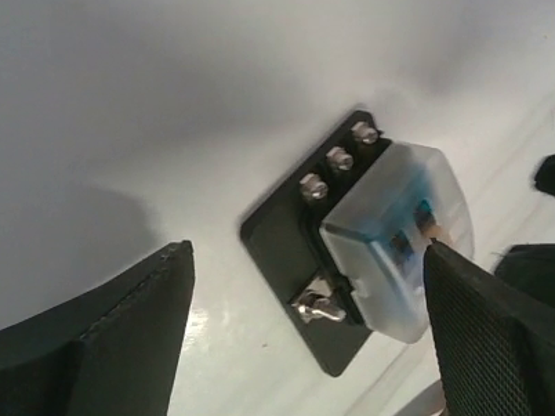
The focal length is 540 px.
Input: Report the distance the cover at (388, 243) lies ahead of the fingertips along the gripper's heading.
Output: 1.6 cm more.
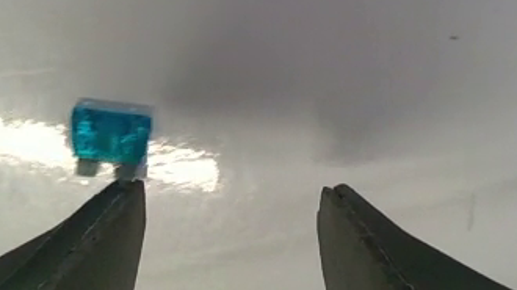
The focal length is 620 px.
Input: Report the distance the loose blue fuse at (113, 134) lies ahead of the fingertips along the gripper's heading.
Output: 1.0 cm more.
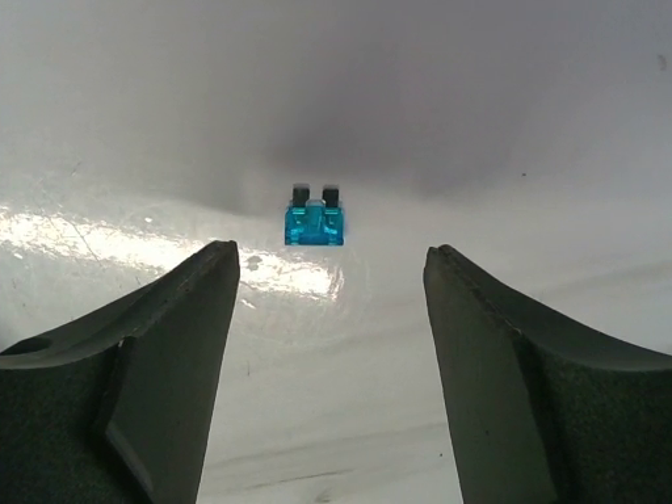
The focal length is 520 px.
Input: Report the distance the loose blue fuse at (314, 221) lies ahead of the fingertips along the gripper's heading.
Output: 1.3 cm more.
